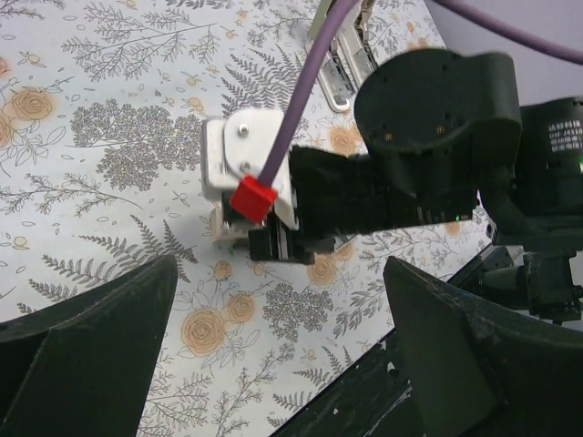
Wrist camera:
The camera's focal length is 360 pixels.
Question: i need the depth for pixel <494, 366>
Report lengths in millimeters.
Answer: 73mm

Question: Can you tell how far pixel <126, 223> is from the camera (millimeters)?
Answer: 306mm

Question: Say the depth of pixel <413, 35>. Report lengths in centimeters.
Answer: 62.3cm

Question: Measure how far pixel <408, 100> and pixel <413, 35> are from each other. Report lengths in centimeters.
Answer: 56.4cm

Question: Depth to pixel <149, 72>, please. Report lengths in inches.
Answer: 13.8in

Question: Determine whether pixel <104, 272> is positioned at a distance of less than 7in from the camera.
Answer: No

